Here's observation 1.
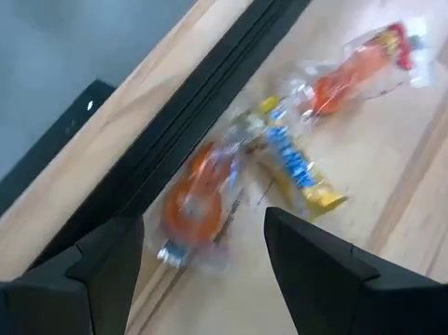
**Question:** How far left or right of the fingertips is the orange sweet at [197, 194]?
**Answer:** left: 0.1 inches

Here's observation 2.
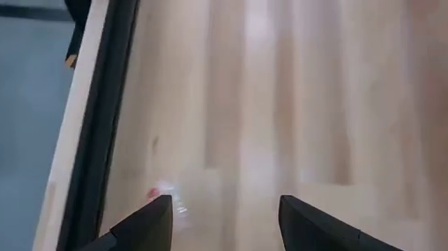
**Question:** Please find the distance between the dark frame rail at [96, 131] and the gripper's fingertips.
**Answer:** approx. 5.6 inches

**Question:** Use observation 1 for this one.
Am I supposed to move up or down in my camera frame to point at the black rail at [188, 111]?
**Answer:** up

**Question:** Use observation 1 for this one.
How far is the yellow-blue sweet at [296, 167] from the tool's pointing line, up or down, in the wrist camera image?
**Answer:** up: 0.6 inches

